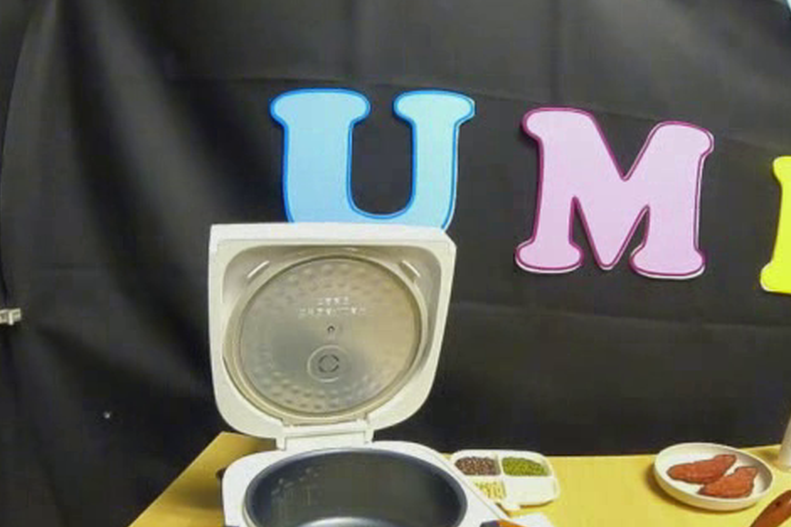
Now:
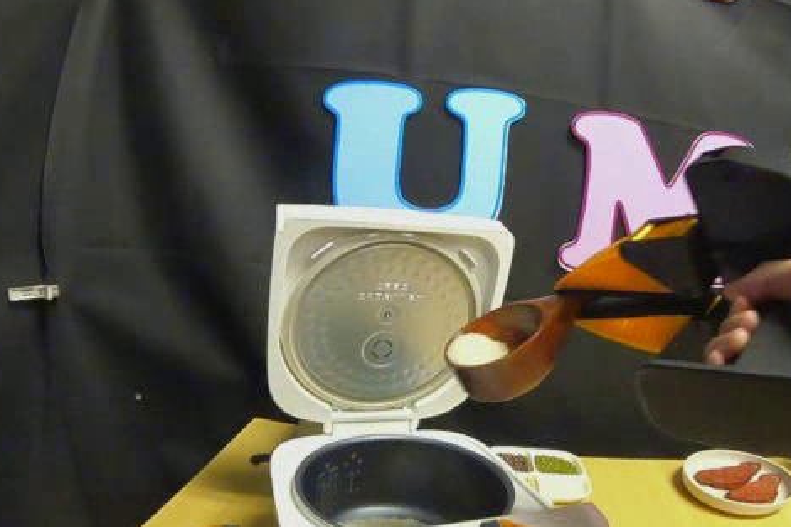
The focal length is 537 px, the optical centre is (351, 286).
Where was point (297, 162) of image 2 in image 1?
[247, 175]
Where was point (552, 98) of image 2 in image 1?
[502, 96]
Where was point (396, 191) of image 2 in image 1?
[347, 199]
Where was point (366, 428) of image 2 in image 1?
[318, 442]
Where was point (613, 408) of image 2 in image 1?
[581, 404]
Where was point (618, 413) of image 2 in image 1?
[587, 409]
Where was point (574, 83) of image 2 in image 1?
[524, 80]
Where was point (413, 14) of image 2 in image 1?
[358, 18]
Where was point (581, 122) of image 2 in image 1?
[533, 119]
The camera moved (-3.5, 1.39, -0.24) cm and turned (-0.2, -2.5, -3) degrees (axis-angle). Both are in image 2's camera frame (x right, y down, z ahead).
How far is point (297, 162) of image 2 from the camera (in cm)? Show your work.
In image 1: (247, 175)
Lens distortion: too large to triangulate
Depth by eye ≈ 88.8 cm
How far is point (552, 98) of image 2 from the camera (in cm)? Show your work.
In image 1: (502, 96)
Lens distortion: too large to triangulate
Depth by eye ≈ 82.4 cm
